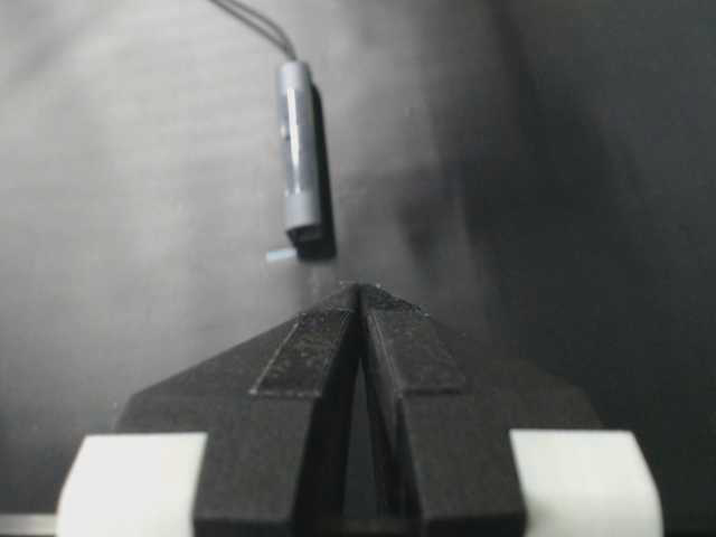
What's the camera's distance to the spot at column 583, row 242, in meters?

roughly 0.403 metres

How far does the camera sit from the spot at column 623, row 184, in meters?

roughly 0.419 metres

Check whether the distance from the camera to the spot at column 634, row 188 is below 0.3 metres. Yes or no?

no

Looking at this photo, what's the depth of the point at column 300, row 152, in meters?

roughly 0.433 metres

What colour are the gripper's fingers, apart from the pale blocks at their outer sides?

Black

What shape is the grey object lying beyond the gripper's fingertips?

It is long and thin, like a narrow tube.

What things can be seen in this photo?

A small tube-like object with a cord, a dark flat surface, and the gripper's two fingers are in view.

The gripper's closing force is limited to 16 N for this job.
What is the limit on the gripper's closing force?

The closing force is limited to 16 N.

